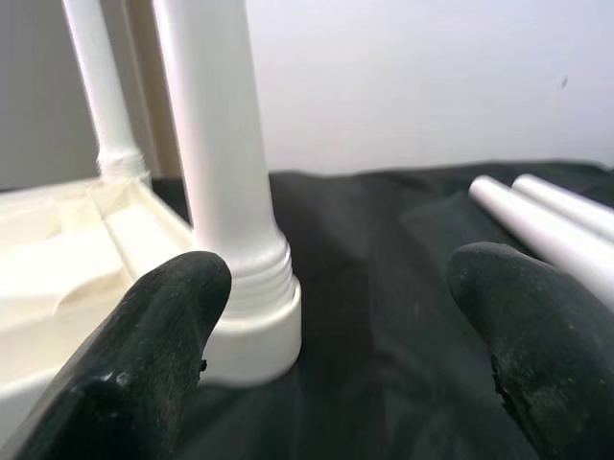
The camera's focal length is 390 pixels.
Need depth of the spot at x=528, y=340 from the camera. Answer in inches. Maybe 2.7 in.
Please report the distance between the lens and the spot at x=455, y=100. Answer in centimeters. It's about 47.0 cm away.
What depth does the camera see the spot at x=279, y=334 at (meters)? 0.193 m or so.
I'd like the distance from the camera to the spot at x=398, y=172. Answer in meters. 0.494 m, roughly.
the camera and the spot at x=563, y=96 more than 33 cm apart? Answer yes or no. Yes.
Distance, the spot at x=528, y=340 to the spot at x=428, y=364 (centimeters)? It's about 14.9 cm.
